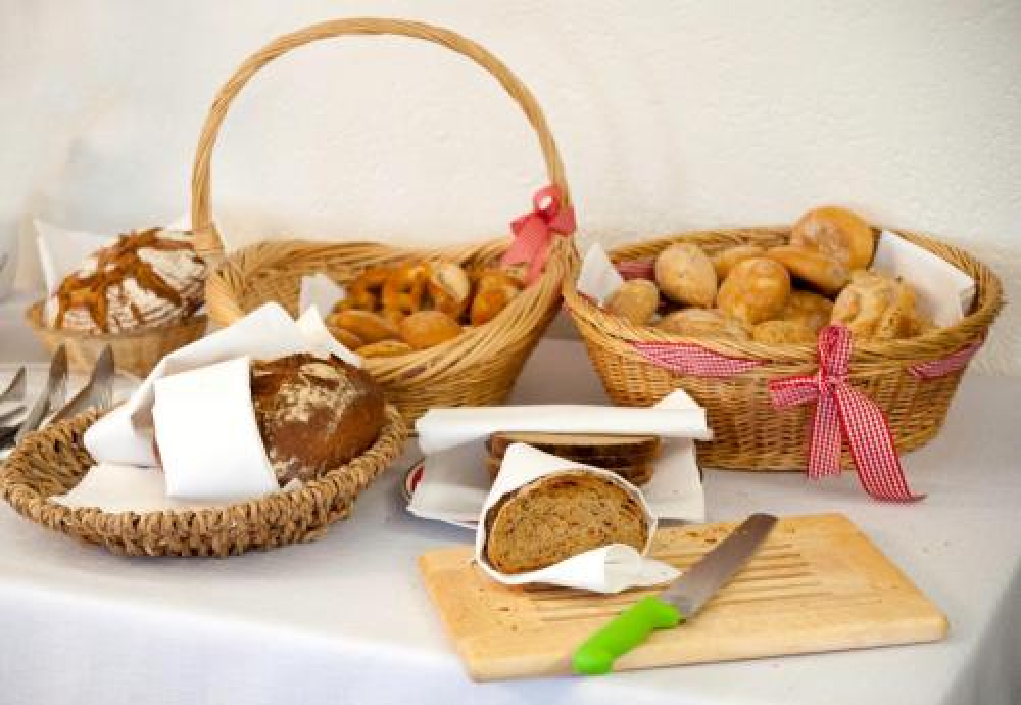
The estimated depth of the basket of bread rolls near (776, 330) from the camera is 1.92 meters.
The camera sees the wicker basket near (748, 391) at a depth of 1.87 meters.
From where the picture was taken, point (987, 477) is about 1.93 meters away.
From the viewpoint of this photo, the red checkered ribbon bow near (844, 421) is 1.84 meters away.
The white napkin near (201, 413) is at a depth of 1.75 meters.
The bread knife near (672, 599) lies at roughly 1.60 meters from the camera.
